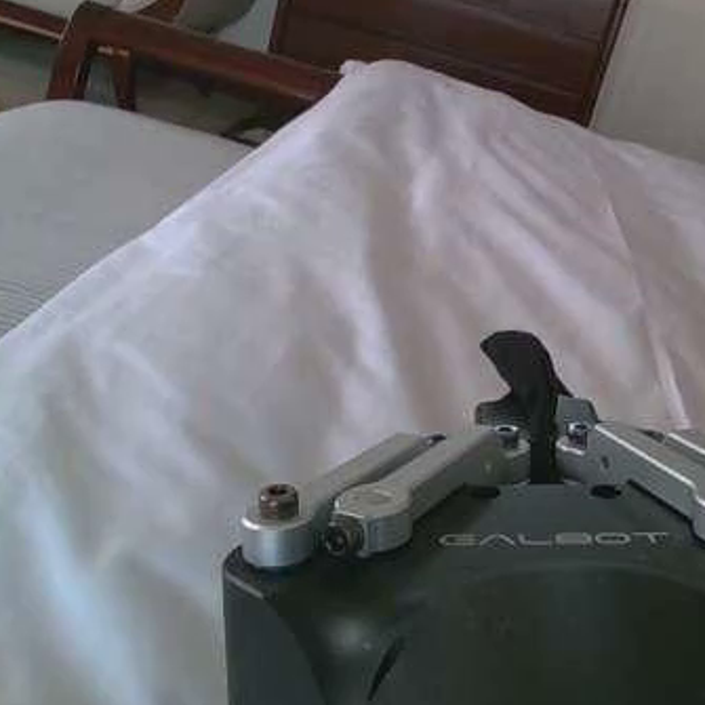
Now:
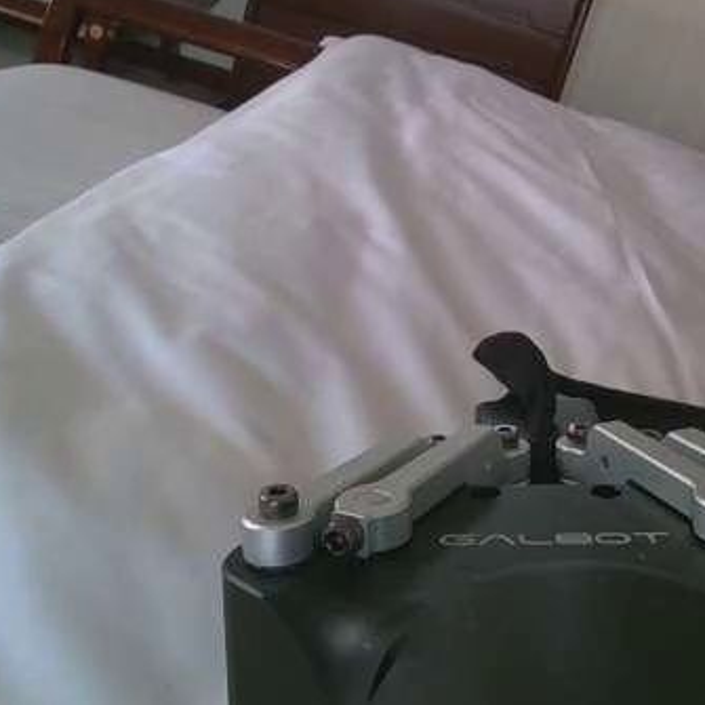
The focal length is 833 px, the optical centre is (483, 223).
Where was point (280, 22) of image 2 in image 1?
[307, 36]
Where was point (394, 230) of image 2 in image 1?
[387, 341]
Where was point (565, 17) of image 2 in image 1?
[599, 22]
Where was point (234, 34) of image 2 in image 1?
[248, 62]
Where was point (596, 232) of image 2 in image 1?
[620, 316]
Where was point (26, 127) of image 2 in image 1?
[27, 178]
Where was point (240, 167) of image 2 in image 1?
[223, 260]
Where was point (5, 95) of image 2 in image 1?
[9, 141]
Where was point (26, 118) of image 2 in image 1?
[28, 168]
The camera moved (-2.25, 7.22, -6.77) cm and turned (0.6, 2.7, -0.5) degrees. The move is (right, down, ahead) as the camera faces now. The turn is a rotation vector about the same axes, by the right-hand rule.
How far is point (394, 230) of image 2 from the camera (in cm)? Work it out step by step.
Match in image 1: (387, 341)
Lens distortion: small
Corrected for the turn = (387, 341) rotated by (-0.6, -2.7, 0.5) degrees = (346, 350)
Parallax in y = 350 - 230 = 120 px
Pixels from centre = 350 - 223 = 127 px
Depth = (focal length · move down - pixels from centre · move ahead) / parallax = (833 · 7.22 - 127 · (-6.77)) / 120 = (6014.26 - (-859.79)) / 120 = 6874.05 / 120 = 57.3 cm
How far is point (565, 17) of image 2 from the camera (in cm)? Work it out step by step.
Match in image 1: (599, 22)
Lens distortion: small
Corrected for the turn = (599, 22) rotated by (-0.6, -2.7, 0.5) degrees = (561, 33)
Parallax in y = 33 - 17 = 16 px
Pixels from centre = 33 - 223 = -190 px
Depth = (focal length · move down - pixels from centre · move ahead) / parallax = (833 · 7.22 - (-190) · (-6.77)) / 16 = (6014.26 - 1286.3) / 16 = 4727.96 / 16 = 295.5 cm
